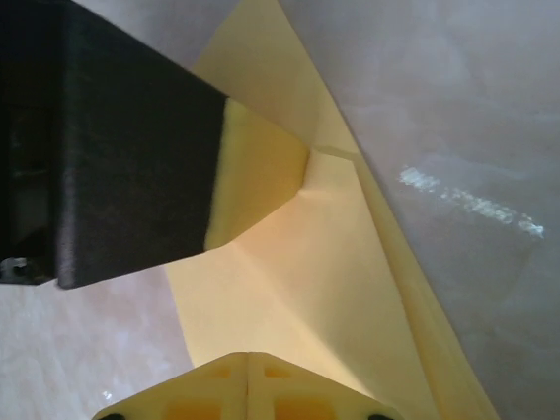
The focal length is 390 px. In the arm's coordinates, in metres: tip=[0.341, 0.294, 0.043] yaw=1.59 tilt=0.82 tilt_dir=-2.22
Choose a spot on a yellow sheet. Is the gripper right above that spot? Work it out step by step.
Yellow sheet: pixel (322, 288)
Where the gripper would land: (314, 344)
Offset right in the picture ≈ 0.003 m
Offset up in the picture ≈ 0.018 m
Picture right, in the arm's axes = (cos(yaw), sin(yaw)) = (cos(1.59), sin(1.59)) = (-0.019, 1.000)
Picture up, in the arm's axes = (-sin(yaw), cos(yaw)) = (-1.000, -0.019)
Move = offset right · picture right + offset up · picture up = 0.003 · (-0.019, 1.000) + 0.018 · (-1.000, -0.019) = (-0.018, 0.003) m
New position = tip + move = (0.341, 0.294) + (-0.018, 0.003) = (0.323, 0.297) m
Length of the move = √((-0.018)² + 0.003²) = 0.018 m
Lined up (within 0.02 m)? 0.018 < 0.02, so yes
